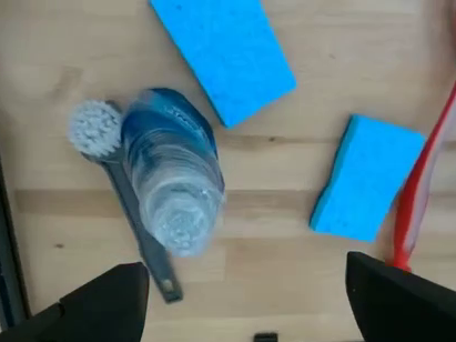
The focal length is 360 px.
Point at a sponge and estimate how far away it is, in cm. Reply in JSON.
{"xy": [381, 146], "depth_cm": 29.2}
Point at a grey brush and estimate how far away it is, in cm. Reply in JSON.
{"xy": [94, 121], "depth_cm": 24.0}
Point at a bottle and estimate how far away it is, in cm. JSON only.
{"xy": [166, 131], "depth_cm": 18.0}
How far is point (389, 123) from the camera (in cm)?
29.6
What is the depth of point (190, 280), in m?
0.349
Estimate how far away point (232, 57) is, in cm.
25.2
